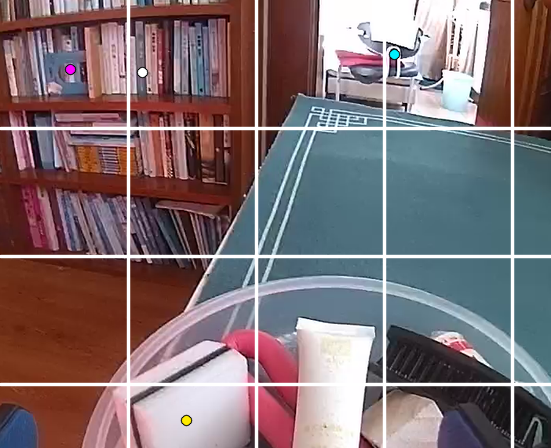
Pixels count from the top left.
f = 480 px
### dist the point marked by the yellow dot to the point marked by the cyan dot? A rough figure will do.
2.8 m

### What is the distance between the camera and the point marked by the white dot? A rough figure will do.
1.2 m

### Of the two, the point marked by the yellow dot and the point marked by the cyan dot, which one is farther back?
the point marked by the cyan dot

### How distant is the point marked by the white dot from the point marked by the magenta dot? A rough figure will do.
0.2 m

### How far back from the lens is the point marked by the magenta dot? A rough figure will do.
1.2 m

